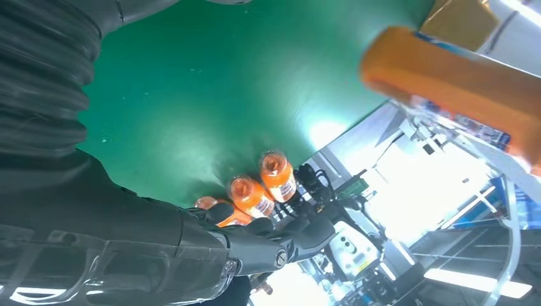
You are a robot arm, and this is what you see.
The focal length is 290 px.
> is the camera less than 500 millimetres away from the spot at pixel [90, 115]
yes
